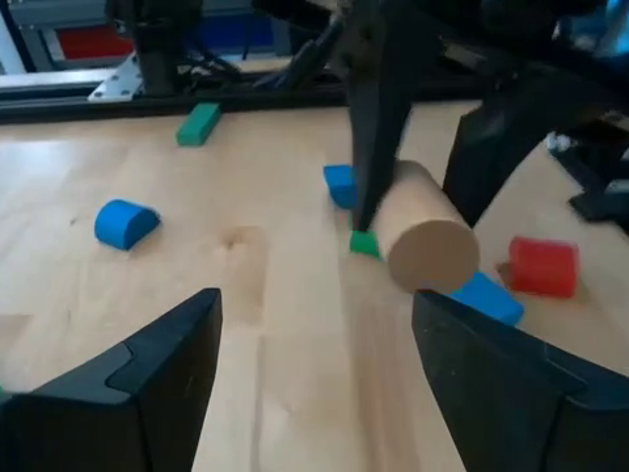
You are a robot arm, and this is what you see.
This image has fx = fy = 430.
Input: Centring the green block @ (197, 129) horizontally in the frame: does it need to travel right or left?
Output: Right
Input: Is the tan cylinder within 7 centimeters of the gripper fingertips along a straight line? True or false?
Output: True
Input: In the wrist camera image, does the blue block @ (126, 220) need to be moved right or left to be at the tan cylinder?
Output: Right
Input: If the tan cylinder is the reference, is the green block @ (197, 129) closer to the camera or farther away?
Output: Farther
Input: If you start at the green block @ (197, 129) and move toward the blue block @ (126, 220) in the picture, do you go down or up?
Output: Down
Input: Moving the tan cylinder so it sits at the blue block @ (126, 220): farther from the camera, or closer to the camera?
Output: Farther
